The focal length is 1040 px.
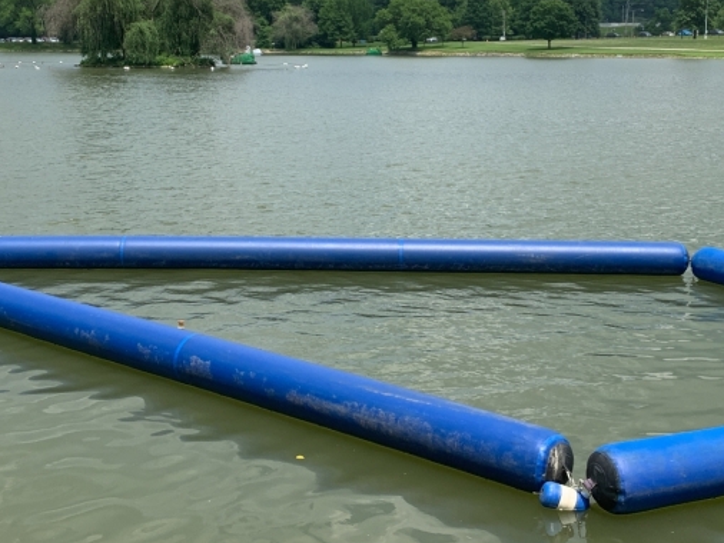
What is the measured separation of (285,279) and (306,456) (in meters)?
5.92

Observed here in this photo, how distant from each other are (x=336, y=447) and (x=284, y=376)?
73 cm

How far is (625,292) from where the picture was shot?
13.0m

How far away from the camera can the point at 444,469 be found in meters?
7.58

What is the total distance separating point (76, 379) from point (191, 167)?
15759 millimetres

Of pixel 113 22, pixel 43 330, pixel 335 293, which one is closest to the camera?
pixel 43 330

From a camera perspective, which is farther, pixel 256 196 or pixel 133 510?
pixel 256 196

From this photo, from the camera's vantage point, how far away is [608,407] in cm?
884

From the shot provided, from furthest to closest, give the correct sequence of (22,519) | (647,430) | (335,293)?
(335,293)
(647,430)
(22,519)

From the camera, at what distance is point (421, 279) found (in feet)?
44.5

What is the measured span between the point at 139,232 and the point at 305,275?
14.6ft

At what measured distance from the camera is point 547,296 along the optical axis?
503 inches

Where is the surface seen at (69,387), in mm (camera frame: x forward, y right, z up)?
(9218, -2558, -1013)

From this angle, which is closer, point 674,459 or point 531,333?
point 674,459

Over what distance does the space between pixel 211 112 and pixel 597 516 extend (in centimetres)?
3750

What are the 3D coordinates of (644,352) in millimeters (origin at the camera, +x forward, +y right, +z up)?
(10441, 2807, -796)

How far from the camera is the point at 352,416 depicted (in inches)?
308

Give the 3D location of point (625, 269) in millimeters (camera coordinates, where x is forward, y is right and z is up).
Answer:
(13563, 3424, 34)

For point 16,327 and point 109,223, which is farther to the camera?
point 109,223

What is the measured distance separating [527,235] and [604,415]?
8.27 meters

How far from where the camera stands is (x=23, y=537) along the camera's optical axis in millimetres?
6566

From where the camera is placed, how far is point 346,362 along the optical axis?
399 inches

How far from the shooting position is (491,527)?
676 cm
